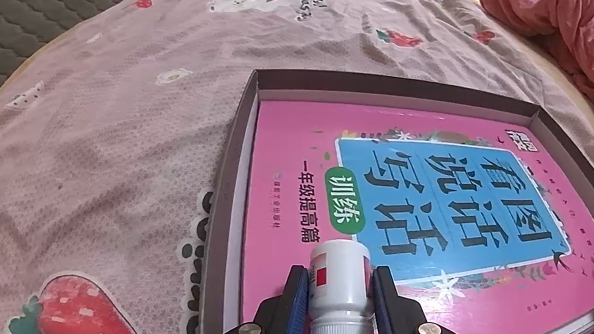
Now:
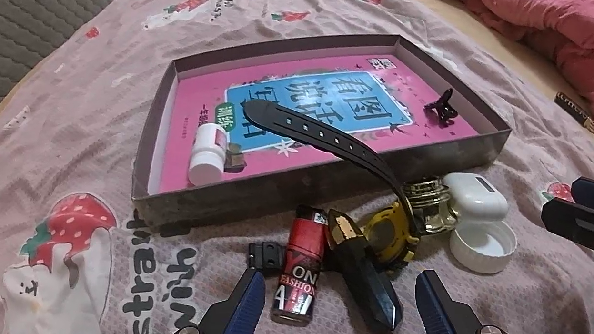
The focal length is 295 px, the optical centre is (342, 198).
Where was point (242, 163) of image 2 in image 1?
hidden
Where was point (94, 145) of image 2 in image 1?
[115, 192]
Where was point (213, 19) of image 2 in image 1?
[300, 19]
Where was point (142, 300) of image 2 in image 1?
out of view
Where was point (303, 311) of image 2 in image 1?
out of view
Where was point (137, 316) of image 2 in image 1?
out of view
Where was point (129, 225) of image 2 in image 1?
out of view
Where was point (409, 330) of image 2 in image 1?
out of view
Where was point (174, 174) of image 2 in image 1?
hidden
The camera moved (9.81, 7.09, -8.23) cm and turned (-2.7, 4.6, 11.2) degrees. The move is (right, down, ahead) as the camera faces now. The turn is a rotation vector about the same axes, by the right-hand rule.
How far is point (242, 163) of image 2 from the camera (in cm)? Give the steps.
Match in image 1: hidden, so can't triangulate
Estimated depth ≈ 22.0 cm
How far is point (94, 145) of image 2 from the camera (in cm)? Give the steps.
Match in image 1: (115, 192)
Lens distortion: too large to triangulate
Estimated depth ≈ 21.4 cm
